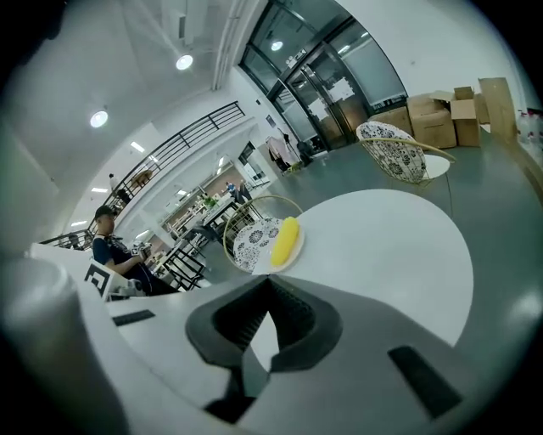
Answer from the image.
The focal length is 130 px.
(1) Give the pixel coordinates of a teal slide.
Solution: not in view
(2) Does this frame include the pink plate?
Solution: no
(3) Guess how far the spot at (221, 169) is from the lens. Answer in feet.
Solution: 16.4
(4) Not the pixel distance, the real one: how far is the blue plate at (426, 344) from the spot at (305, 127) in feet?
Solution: can't see any blue plate
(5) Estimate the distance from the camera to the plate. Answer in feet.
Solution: 1.1
